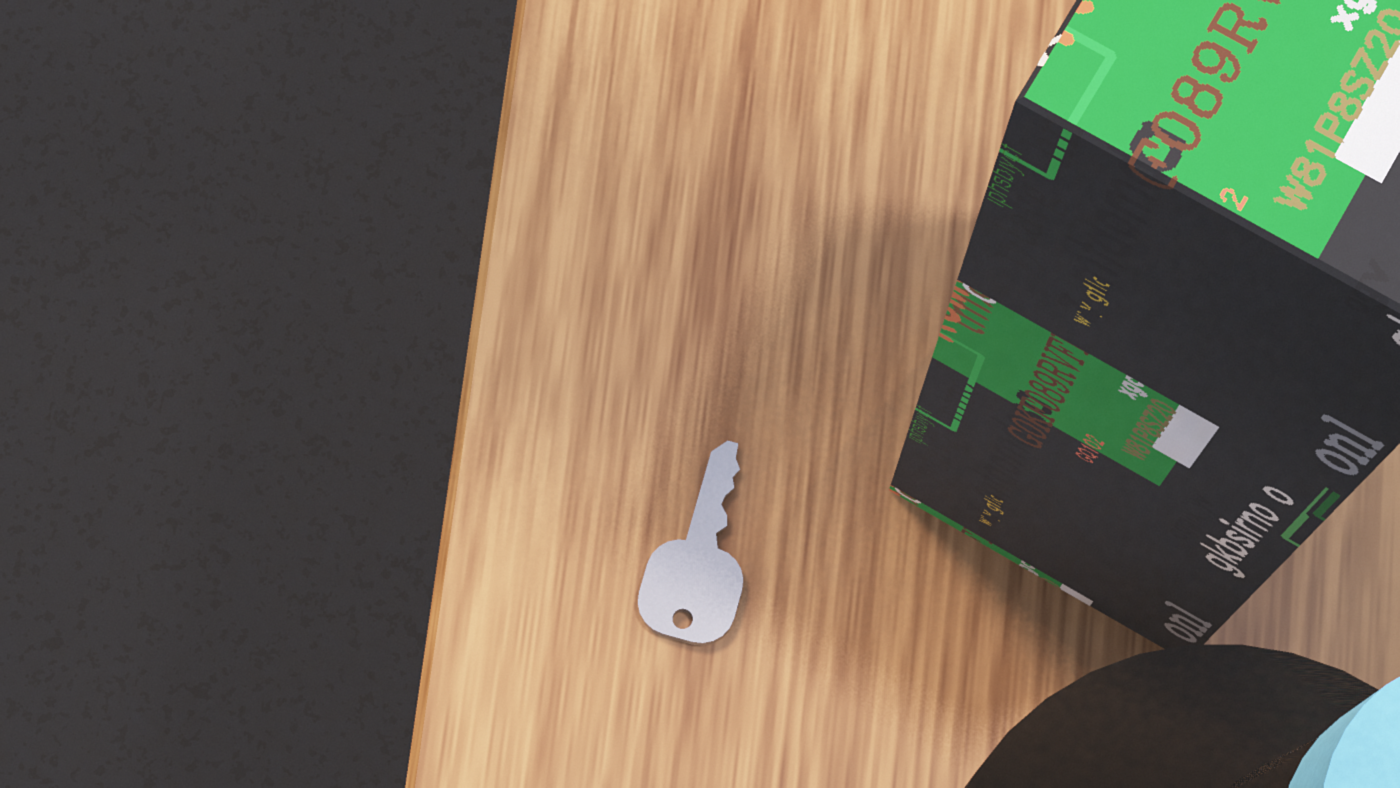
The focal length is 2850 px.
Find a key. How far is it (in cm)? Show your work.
Position in the image: (696, 566)
Edges: (677, 640), (731, 442)
Span in pixels = √((731 − 677)² + (640 − 442)²) = 205 px
Physical span ≈ 4.1 cm
Depth = focal length × physical span ÷ span in pixels = 2850 × 4.1 ÷ 205 = 57.0 cm
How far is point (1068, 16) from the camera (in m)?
0.364
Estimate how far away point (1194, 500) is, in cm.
46.1
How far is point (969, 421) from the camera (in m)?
0.490
